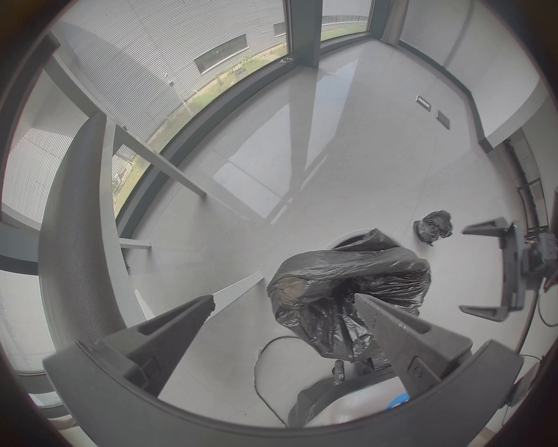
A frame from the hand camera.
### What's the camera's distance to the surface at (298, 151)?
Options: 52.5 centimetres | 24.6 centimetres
52.5 centimetres

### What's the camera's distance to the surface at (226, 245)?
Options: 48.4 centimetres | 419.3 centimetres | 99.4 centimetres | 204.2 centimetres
48.4 centimetres

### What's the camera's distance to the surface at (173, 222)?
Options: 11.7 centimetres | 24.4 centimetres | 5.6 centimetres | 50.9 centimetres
50.9 centimetres

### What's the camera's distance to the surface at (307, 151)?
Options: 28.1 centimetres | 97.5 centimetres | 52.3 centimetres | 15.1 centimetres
52.3 centimetres

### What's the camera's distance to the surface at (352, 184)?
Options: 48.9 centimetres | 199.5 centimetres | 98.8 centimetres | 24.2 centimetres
48.9 centimetres

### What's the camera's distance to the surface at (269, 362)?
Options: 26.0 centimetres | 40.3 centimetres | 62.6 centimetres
40.3 centimetres

